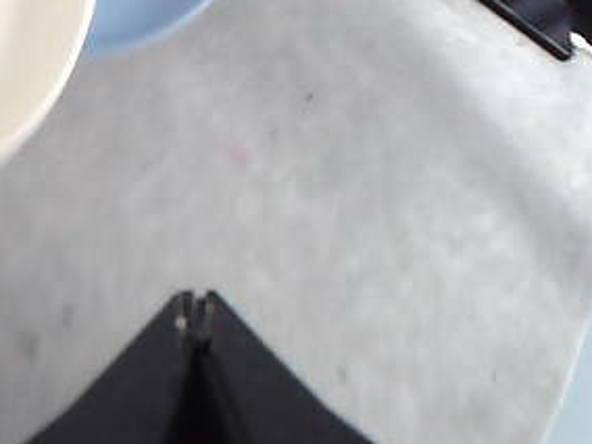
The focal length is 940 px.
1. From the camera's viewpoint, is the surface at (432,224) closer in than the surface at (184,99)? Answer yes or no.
no
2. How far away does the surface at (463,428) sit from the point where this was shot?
approx. 0.565 m
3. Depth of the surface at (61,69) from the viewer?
approx. 0.335 m
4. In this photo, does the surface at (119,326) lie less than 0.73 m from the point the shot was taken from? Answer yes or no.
yes
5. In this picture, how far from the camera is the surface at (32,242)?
approx. 0.434 m
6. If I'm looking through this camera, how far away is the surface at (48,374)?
approx. 0.412 m
